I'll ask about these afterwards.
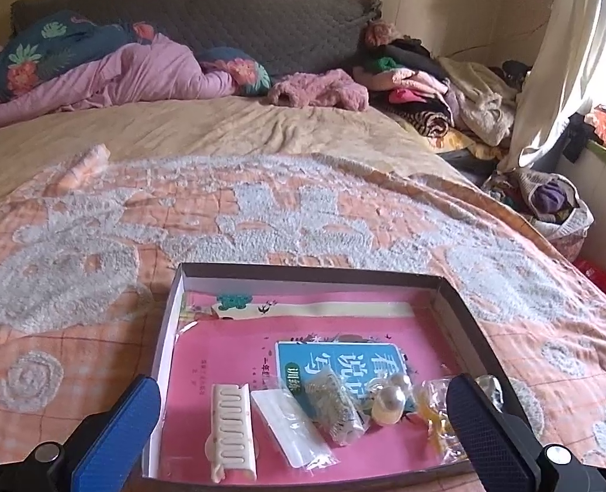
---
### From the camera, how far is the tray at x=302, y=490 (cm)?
~19 centimetres

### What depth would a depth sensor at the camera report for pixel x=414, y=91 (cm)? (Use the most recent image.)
~151 centimetres

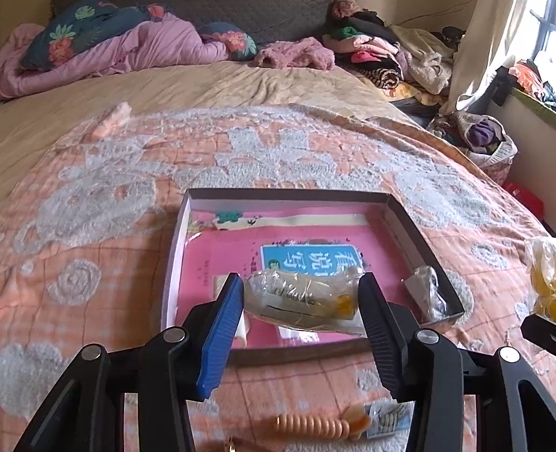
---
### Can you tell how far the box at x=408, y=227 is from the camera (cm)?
~37 centimetres

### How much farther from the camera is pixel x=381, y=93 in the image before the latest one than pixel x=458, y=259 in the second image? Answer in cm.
128 centimetres

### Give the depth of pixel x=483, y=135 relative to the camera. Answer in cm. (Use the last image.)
~123 centimetres

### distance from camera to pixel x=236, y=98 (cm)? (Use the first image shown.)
~134 centimetres

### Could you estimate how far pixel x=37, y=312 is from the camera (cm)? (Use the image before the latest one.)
~29 centimetres

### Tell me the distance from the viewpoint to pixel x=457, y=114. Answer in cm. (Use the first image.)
~157 centimetres

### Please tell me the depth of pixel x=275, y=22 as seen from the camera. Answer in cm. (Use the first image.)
~167 centimetres

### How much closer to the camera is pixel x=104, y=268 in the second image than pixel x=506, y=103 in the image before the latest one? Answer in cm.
123 centimetres

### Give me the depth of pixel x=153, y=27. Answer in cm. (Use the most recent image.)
~104 centimetres

